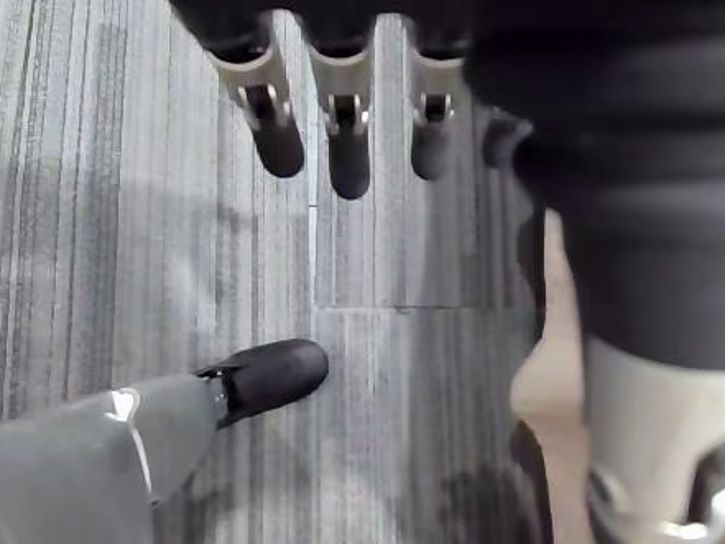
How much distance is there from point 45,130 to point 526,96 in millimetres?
639

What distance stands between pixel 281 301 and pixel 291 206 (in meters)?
0.116

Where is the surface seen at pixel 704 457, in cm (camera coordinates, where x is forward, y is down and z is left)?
(7.1, 2.7, -5.0)

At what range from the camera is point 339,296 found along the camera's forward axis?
0.610m

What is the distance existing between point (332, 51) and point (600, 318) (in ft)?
0.305

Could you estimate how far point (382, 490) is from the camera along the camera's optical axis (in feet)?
1.958

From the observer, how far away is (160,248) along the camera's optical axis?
22.65 inches

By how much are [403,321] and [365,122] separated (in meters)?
0.475

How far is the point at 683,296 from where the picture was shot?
59mm

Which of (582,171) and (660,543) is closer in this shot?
(582,171)

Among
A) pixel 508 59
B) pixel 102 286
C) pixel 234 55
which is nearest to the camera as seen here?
pixel 508 59

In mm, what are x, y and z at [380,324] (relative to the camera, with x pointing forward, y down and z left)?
(617, 64, -23)

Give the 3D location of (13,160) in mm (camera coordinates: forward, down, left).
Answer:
(557, -120, 368)

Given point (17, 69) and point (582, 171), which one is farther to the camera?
point (17, 69)

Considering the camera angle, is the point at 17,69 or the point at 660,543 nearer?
the point at 660,543

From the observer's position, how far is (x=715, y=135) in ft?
0.162

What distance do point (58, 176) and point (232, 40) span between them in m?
0.554

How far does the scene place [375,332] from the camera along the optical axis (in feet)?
2.017

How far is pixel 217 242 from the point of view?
0.588m

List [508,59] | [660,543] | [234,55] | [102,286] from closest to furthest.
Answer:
[508,59] < [660,543] < [234,55] < [102,286]

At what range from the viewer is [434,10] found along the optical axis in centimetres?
7.0

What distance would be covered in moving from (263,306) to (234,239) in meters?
0.086

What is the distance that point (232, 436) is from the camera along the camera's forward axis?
56.8 centimetres
